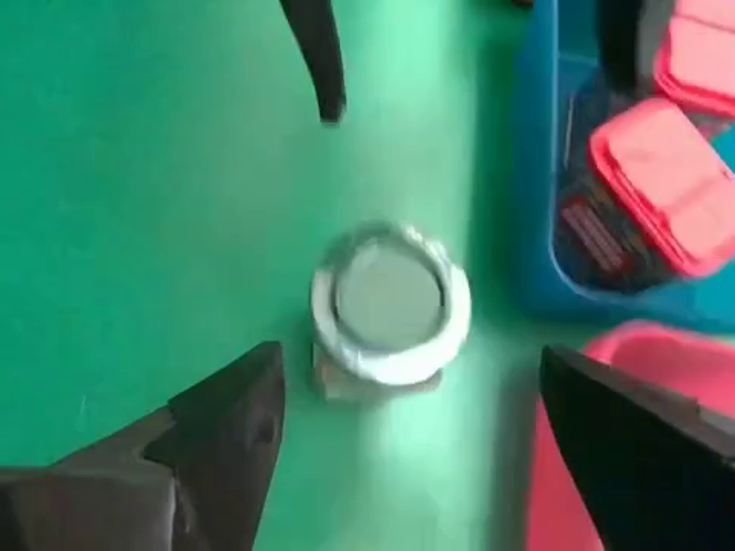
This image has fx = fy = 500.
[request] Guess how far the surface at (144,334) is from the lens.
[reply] 23.2 cm
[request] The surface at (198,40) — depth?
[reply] 28.3 cm
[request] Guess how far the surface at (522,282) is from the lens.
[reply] 23.1 cm
